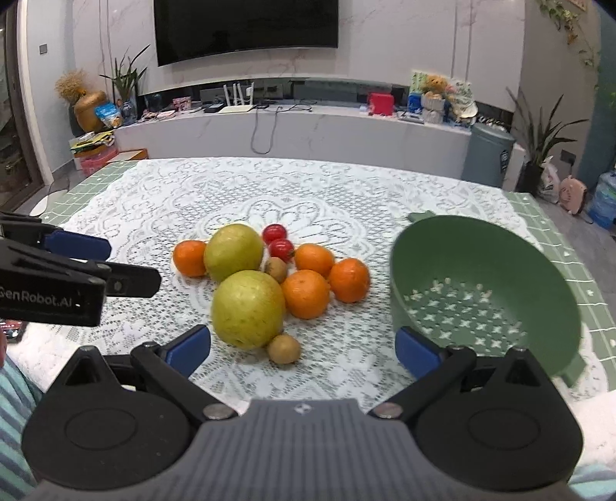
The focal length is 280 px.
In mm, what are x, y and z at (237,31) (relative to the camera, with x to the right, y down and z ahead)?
(-396, -1372, 1308)

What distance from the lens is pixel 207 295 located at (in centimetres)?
30.5

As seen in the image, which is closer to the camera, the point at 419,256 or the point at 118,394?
the point at 118,394

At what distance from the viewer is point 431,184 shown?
526 mm

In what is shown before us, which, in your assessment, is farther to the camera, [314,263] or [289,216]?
[289,216]

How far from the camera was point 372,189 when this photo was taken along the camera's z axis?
498 mm

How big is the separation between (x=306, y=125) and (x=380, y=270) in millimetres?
1401

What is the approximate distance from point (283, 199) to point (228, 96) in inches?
62.36

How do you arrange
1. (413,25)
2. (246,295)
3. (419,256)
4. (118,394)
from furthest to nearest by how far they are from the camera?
1. (413,25)
2. (419,256)
3. (246,295)
4. (118,394)

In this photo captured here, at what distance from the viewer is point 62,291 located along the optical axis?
0.077 m

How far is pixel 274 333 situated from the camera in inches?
9.31

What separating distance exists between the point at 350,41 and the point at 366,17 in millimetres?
195

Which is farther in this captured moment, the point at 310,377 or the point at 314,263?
the point at 314,263

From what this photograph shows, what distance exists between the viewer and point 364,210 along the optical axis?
440 mm

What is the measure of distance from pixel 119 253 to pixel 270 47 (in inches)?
62.88

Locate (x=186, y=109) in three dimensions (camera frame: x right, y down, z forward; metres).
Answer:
(-0.829, -1.065, 1.737)

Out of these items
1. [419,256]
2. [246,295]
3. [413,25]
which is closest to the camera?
[246,295]

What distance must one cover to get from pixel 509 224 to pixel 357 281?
1.189ft

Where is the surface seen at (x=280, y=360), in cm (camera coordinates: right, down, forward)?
(-1.9, 8.5, 23.1)

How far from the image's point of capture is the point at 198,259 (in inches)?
11.97

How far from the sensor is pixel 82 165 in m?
1.693

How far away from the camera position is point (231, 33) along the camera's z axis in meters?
1.318

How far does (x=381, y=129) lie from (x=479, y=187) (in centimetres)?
106.9
